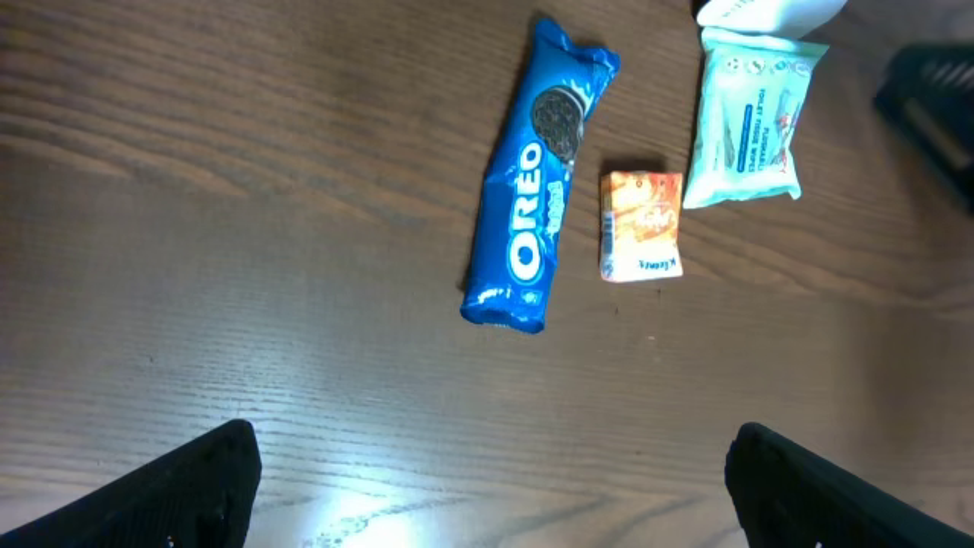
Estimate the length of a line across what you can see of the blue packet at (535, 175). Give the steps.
Actual size: about 18.7 cm
Edges: (493, 323), (574, 45)
Size in the image = sqrt((574 - 493)^2 + (323 - 45)^2) = 290 px
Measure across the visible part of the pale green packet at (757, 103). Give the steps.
Actual size: about 12.2 cm
Edges: (747, 199), (765, 37)
Size in the image = sqrt((765 - 747)^2 + (199 - 37)^2) = 163 px
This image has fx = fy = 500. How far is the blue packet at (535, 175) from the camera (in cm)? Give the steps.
Depth = focal length * actual size / size in the image = 500 * 18.7 / 290 = 32.2 cm
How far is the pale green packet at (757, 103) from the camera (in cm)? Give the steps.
Depth = focal length * actual size / size in the image = 500 * 12.2 / 163 = 37.4 cm
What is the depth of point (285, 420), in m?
0.308
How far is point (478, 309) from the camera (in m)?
0.317
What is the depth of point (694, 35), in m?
0.367
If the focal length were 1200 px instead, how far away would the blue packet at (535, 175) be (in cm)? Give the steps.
Depth = focal length * actual size / size in the image = 1200 * 18.7 / 290 = 77.4 cm
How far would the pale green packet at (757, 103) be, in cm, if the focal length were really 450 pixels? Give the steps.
Depth = focal length * actual size / size in the image = 450 * 12.2 / 163 = 33.7 cm
